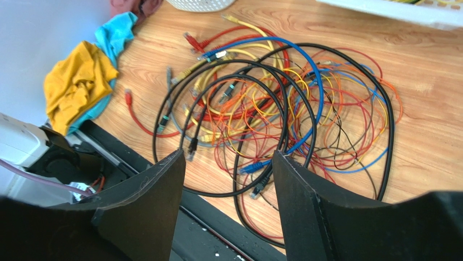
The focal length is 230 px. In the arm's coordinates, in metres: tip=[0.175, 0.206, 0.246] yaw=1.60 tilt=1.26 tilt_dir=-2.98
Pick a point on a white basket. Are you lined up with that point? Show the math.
White basket: at (434, 15)
Spot straight below the gripper: (293, 190)
Gap right in the image ~ 0.186 m
Gap up in the image ~ 0.167 m
Image right, in the arm's axes = (cos(yaw), sin(yaw)) = (cos(1.60), sin(1.60)) = (-0.029, 1.000)
Image up, in the arm's axes = (-sin(yaw), cos(yaw)) = (-1.000, -0.029)
Move = gap right * image right + gap up * image up = 0.186 * (-0.029, 1.000) + 0.167 * (-1.000, -0.029) = (-0.172, 0.181) m
Target = tip + move = (0.175, 0.206) + (-0.172, 0.181) = (0.003, 0.387) m
Distance to move = sqrt((-0.172)**2 + 0.181**2) = 0.250 m
Lined up (within 0.02 m)? 0.250 >= 0.02, so no
